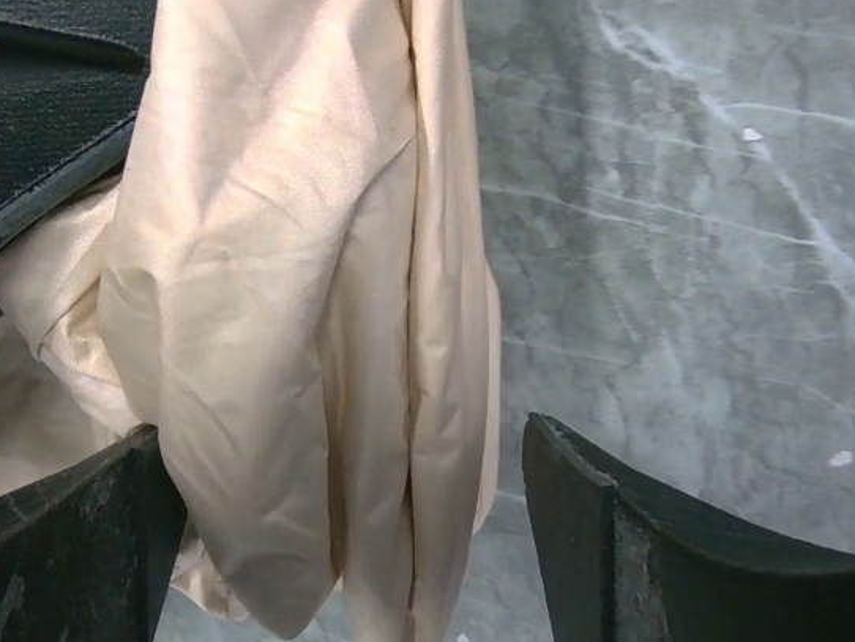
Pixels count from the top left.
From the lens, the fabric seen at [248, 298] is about 10.5 cm away.
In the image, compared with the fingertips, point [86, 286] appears higher.
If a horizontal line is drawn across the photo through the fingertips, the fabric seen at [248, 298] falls above it.
